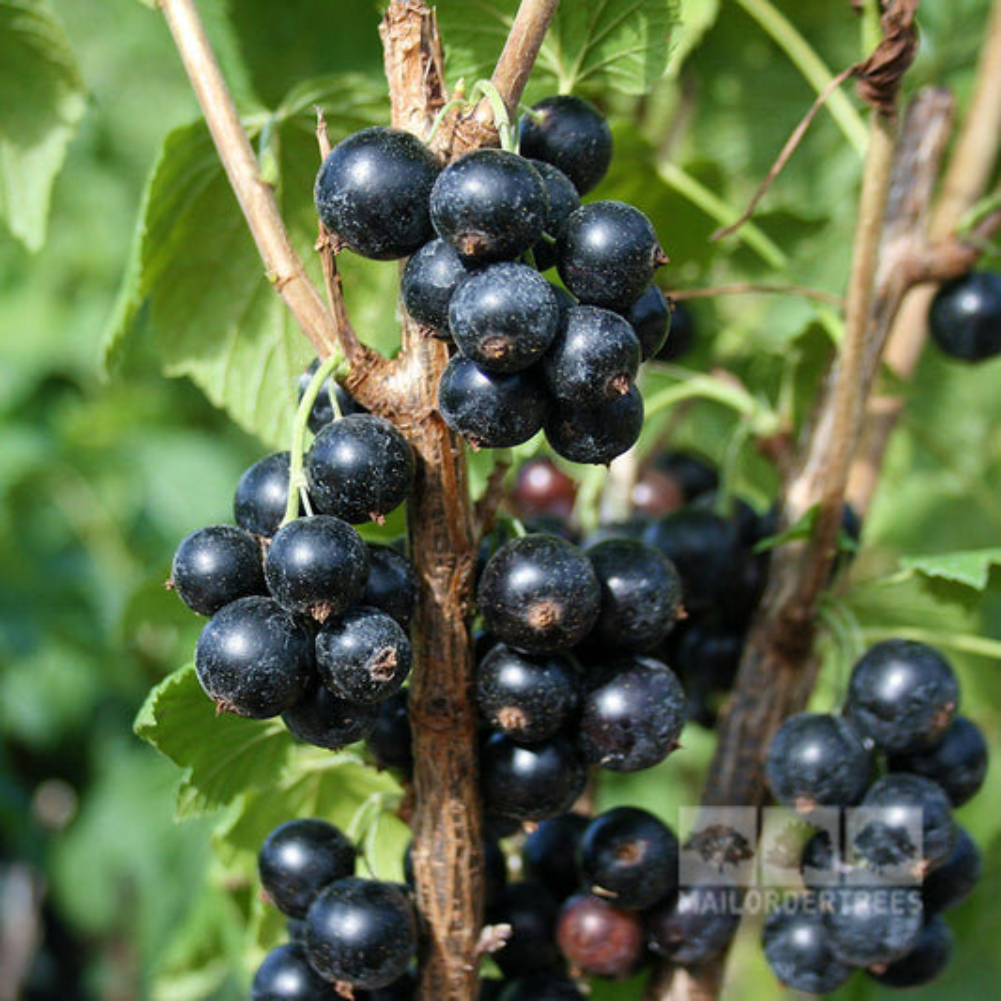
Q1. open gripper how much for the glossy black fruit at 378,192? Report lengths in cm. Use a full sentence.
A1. The real-world width of the glossy black fruit at 378,192 is close to 1.2 cm.

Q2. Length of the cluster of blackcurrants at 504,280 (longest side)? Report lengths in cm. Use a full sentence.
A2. The overall length of the cluster of blackcurrants at 504,280 works out to 3.7 cm.

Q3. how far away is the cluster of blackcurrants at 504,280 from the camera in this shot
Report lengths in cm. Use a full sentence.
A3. The z-distance from the camera to the cluster of blackcurrants at 504,280 is 16.5 cm.

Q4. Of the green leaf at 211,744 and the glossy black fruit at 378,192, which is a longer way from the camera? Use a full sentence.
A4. In this photo, of the green leaf at 211,744 and the glossy black fruit at 378,192, the more distant one is the green leaf.

